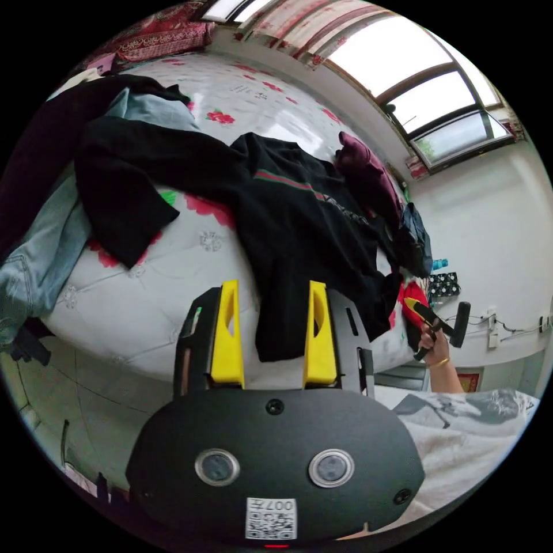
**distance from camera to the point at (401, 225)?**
~60.8 cm

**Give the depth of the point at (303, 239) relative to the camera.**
~31.2 cm

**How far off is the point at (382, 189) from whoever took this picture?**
~51.0 cm

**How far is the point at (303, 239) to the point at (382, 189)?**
~49.9 cm

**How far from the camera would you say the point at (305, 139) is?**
~47.2 cm

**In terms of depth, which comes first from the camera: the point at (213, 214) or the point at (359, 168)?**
the point at (213, 214)

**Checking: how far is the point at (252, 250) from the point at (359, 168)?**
~55.2 cm

